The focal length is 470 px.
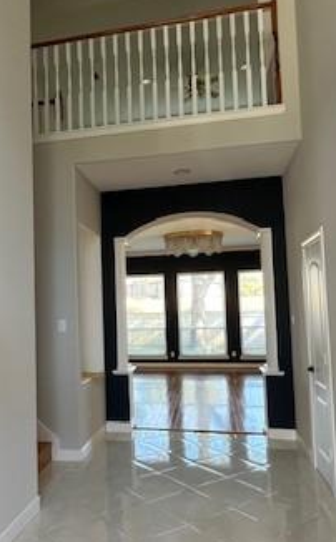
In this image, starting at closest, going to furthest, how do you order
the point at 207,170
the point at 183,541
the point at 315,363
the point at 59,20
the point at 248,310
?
the point at 183,541
the point at 315,363
the point at 207,170
the point at 59,20
the point at 248,310

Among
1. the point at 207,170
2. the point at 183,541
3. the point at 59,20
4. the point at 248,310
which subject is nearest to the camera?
the point at 183,541

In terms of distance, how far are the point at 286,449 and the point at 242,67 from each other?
169 inches

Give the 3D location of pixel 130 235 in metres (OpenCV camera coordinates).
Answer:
(-0.50, -0.45, 5.98)

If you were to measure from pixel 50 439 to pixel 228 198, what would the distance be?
136 inches

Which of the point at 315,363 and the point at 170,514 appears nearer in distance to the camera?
the point at 170,514

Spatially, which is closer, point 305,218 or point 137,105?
point 305,218

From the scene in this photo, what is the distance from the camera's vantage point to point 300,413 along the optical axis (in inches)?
207

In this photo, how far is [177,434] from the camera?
5649 mm

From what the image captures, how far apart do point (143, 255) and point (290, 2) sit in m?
8.06

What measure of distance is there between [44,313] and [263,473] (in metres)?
2.63

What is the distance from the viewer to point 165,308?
12.0 meters

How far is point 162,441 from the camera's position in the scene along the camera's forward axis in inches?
212

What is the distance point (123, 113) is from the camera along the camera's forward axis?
18.3 ft

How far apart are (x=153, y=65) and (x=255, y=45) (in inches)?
51.4

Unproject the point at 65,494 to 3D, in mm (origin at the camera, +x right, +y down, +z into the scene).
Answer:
(-870, 1891, 3827)

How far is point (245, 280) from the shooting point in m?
11.8

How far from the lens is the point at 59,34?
6.82m

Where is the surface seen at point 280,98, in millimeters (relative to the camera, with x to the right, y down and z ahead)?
(1045, -1627, 4598)

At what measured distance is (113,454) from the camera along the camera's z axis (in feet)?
16.1

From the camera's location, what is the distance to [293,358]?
545 cm

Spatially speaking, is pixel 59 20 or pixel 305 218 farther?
pixel 59 20

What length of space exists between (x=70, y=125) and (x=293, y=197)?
8.12 ft
